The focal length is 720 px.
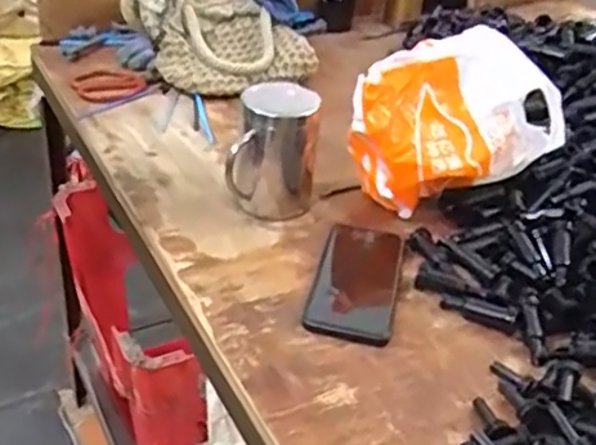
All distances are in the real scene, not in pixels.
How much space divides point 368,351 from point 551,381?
0.460 ft

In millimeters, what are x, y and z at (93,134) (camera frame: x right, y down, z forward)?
(-241, -104, 839)

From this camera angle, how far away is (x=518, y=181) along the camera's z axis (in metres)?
0.77

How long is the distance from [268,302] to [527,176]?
325 mm

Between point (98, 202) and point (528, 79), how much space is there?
27.54 inches

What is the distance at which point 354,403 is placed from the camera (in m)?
0.54

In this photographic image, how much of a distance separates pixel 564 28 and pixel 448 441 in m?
0.73

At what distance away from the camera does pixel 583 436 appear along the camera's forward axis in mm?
509

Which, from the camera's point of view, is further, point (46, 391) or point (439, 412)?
point (46, 391)

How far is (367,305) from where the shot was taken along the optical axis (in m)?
0.79

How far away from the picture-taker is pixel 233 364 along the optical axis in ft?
1.83

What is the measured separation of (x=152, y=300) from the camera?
130.1cm

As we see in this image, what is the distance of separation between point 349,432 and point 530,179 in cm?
38.1

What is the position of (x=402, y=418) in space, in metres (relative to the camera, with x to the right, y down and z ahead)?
(0.077, 0.145, 0.530)

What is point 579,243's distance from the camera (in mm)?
671

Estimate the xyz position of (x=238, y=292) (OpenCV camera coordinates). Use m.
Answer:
(-0.052, 0.061, 0.626)

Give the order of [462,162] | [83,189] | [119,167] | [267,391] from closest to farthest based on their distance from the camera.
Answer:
[267,391] < [462,162] < [119,167] < [83,189]

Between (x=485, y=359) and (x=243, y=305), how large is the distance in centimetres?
20.6

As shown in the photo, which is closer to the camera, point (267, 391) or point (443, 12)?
point (267, 391)

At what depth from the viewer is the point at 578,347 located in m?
0.57

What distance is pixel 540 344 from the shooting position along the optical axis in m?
0.59

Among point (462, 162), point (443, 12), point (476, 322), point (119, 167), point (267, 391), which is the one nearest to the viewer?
point (267, 391)
